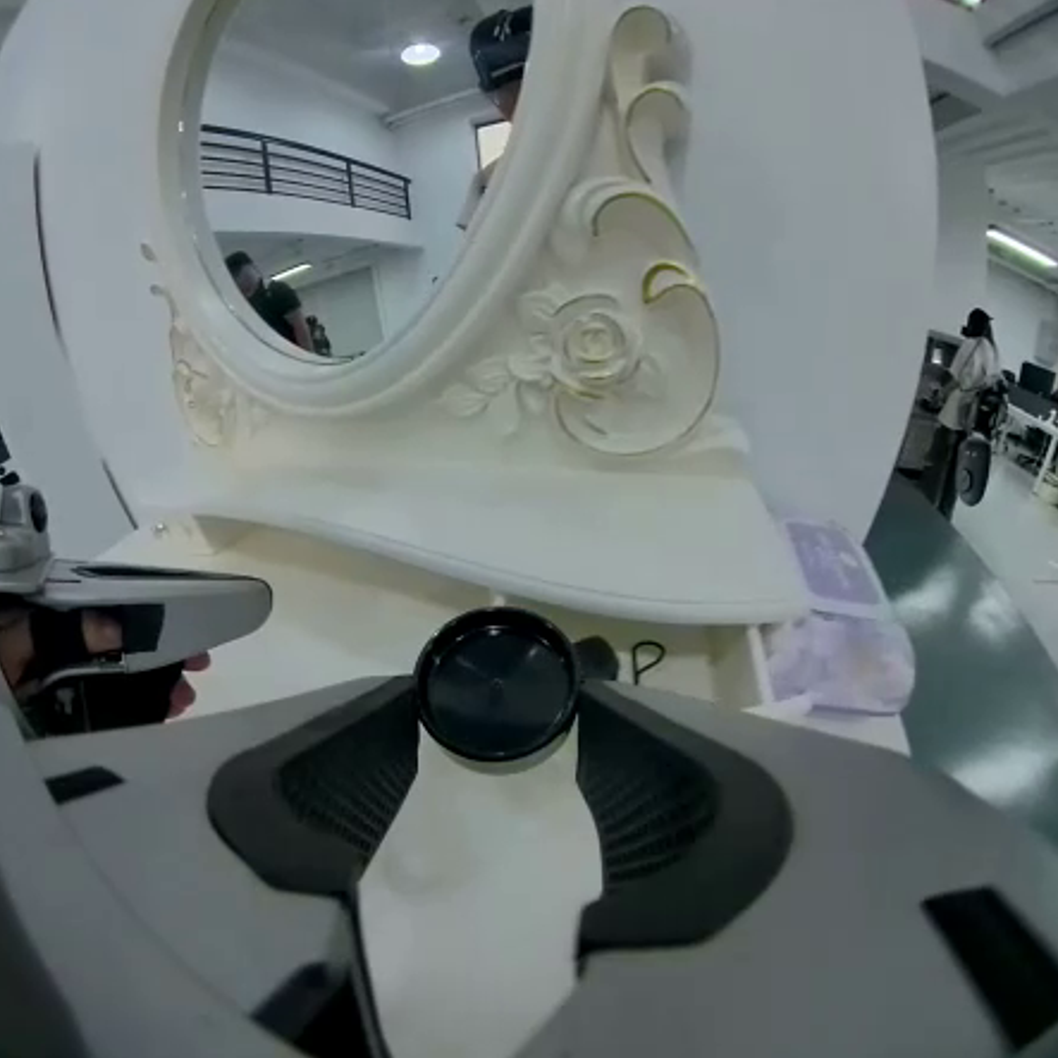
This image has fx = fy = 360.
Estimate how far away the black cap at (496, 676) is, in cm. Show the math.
Actual size ~ 4.1 cm
Edges: (496, 607), (496, 763)
Apparent size = 763 - 607 = 156 px
Depth = focal length * actual size / apparent size = 360 * 4.1 / 156 = 9.5 cm
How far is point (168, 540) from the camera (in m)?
0.386
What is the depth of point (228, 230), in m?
2.549
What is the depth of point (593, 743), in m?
0.076
